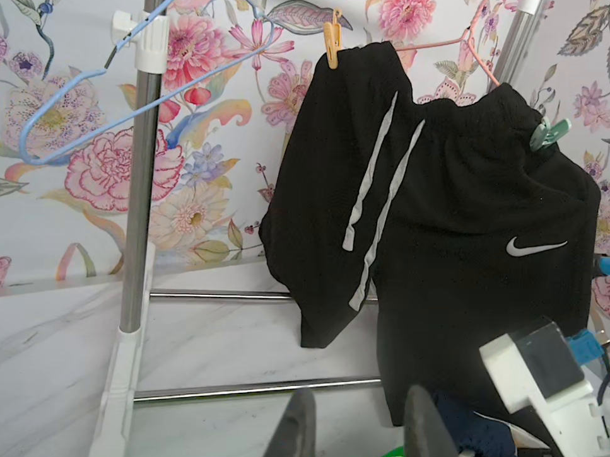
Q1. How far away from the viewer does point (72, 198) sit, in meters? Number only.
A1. 0.664

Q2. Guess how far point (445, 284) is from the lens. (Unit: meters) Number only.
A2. 0.523

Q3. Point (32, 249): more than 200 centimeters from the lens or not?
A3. no

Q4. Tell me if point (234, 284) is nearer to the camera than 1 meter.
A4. yes

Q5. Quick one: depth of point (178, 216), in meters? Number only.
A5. 0.756

